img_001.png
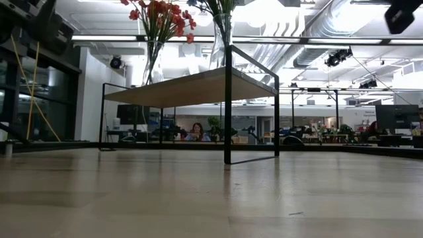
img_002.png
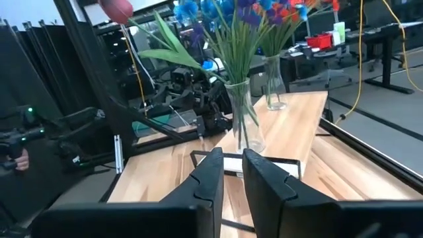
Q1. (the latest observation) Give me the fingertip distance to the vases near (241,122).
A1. roughly 293 mm

